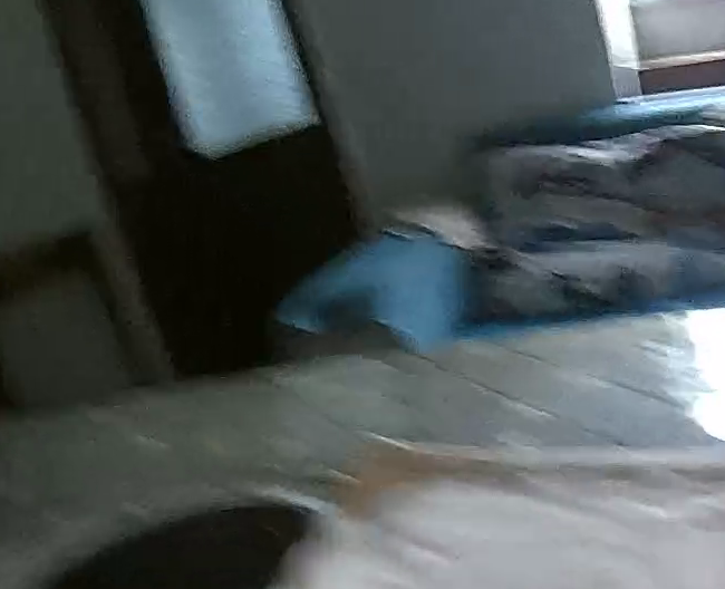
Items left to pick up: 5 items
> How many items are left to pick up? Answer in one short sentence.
There are 5 items left to pick up.
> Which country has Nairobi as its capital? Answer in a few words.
Kenya, in East Africa
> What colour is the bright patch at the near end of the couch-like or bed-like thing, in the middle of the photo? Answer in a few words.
Light blue
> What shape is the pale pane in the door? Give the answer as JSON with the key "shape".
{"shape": "rectangle"}
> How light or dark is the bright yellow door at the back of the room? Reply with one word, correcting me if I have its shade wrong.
Dark
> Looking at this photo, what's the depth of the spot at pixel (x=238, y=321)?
approximately 2.84 meters
